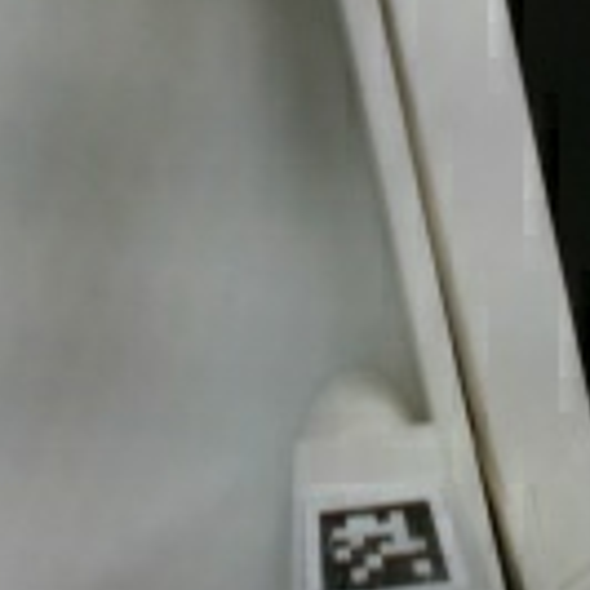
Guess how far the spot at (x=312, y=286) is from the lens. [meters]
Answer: 0.166 meters
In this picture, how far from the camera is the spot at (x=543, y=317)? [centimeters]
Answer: 14.1 centimeters
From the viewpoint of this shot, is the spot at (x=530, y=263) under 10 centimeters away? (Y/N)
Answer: N
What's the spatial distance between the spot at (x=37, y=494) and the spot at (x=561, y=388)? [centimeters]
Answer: 12.3 centimeters
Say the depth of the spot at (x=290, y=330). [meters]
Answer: 0.168 meters
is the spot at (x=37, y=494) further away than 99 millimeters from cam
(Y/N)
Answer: Y
